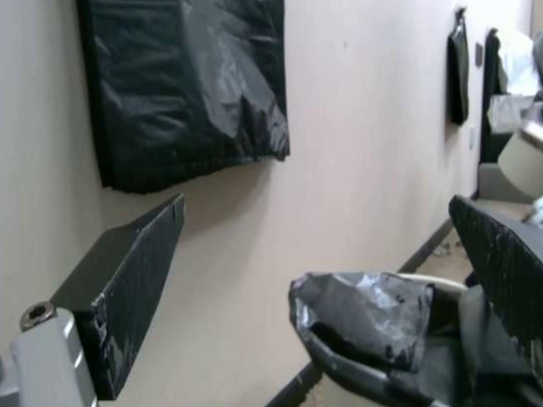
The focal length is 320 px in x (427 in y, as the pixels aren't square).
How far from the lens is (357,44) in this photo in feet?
2.46

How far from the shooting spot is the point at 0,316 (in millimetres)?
314

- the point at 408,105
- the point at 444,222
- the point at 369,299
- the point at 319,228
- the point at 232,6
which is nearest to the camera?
the point at 369,299

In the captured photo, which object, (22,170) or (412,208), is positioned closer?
(22,170)

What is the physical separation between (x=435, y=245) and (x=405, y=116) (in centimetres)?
54.2

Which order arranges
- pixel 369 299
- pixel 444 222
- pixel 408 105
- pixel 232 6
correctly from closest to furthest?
1. pixel 369 299
2. pixel 232 6
3. pixel 408 105
4. pixel 444 222

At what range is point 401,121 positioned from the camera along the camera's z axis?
38.05 inches

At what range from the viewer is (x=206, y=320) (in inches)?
19.95

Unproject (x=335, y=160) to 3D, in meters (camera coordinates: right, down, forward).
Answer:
(0.147, -0.073, 0.726)

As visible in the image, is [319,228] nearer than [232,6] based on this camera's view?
No

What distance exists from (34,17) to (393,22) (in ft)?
2.74

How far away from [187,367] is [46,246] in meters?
0.24

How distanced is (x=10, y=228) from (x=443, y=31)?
1358mm

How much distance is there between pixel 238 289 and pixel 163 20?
33.6 centimetres

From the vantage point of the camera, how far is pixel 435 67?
1.14m

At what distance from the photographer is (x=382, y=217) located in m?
0.93

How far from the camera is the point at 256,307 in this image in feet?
1.92

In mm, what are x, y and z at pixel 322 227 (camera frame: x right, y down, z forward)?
(116, 41, 713)

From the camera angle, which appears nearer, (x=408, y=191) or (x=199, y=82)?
(x=199, y=82)

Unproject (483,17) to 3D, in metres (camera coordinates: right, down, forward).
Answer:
(1.064, -0.701, 1.518)

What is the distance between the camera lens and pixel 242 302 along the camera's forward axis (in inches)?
21.94

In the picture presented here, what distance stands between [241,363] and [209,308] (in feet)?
0.39

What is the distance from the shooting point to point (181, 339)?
0.47 metres
